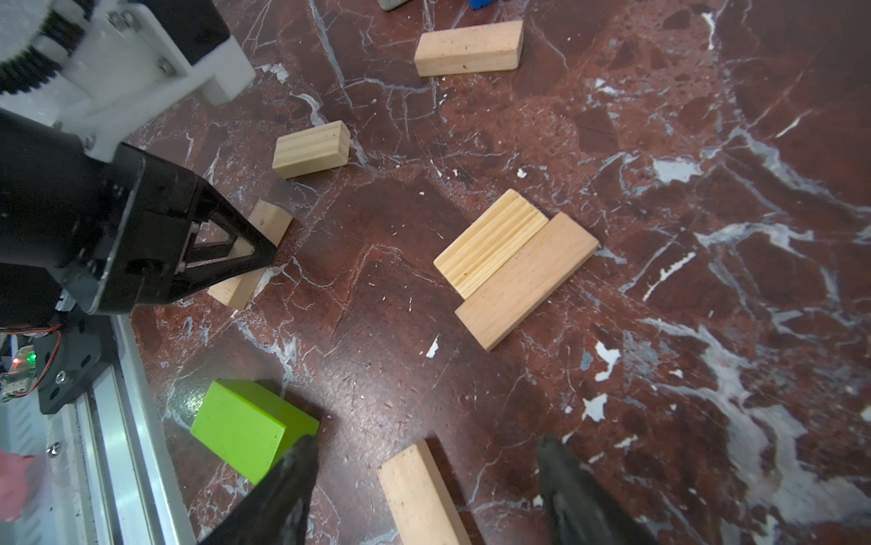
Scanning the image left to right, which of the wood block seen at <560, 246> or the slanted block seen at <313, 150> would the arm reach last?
The wood block
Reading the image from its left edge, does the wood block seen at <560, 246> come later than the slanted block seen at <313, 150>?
Yes
